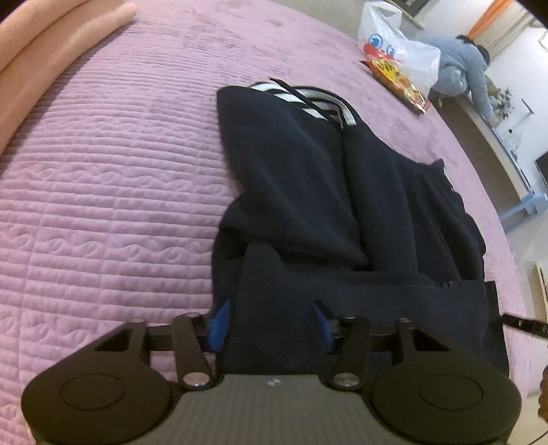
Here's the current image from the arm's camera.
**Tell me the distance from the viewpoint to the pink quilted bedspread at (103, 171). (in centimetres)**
17.4cm.

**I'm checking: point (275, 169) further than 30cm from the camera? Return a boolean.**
False

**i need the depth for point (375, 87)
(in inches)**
22.9in.

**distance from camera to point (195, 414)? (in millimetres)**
46mm.

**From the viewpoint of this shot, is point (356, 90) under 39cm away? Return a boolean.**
False

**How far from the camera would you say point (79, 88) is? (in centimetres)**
19.2cm.

